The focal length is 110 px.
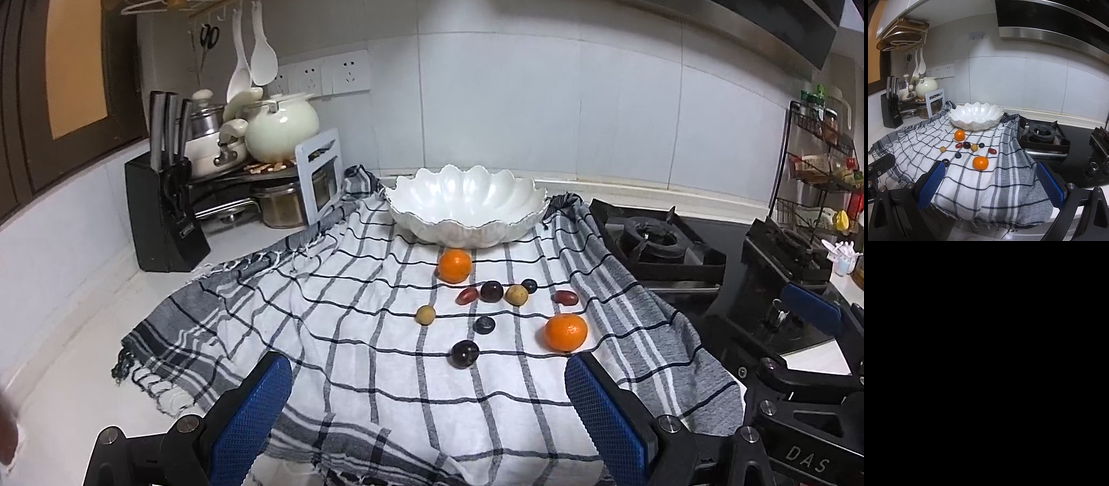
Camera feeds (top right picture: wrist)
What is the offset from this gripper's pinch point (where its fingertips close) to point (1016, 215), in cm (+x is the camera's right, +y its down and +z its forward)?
(5.6, 15.9, 5.0)

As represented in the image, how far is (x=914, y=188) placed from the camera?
60 millimetres

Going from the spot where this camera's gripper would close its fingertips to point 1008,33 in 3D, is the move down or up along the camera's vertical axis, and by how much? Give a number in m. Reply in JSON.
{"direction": "up", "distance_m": 0.472}

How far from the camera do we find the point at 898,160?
1.021ft

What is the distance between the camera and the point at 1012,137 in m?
0.415

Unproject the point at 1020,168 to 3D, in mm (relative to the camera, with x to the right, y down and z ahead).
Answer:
(91, 136, 299)

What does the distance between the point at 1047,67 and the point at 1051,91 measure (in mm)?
141

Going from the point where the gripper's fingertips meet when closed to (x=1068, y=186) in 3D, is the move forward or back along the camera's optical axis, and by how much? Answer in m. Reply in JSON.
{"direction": "back", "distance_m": 0.068}

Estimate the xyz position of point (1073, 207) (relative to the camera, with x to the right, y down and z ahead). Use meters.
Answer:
(0.052, 0.052, 0.039)

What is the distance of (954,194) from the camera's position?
9.07 inches

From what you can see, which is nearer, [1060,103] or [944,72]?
[1060,103]

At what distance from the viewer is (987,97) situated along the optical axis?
701mm

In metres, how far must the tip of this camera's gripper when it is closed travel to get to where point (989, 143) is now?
0.311

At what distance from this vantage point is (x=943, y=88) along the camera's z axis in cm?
74.4

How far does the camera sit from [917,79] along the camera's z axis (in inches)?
22.11

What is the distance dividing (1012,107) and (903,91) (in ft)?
2.442

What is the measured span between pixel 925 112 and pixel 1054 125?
728 millimetres

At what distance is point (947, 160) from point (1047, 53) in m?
0.699

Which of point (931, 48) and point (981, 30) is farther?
point (931, 48)

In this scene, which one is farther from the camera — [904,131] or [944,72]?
[944,72]

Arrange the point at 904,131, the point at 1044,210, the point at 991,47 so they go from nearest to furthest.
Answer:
1. the point at 1044,210
2. the point at 904,131
3. the point at 991,47

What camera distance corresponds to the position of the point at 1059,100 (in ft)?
1.917

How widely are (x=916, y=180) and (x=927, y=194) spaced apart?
10.19 inches

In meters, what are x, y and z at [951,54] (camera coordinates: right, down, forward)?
(-0.244, -0.433, 0.632)

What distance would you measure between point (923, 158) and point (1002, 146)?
11.40 inches

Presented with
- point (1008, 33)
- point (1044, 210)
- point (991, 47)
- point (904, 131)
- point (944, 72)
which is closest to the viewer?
point (1044, 210)

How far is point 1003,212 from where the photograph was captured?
187mm
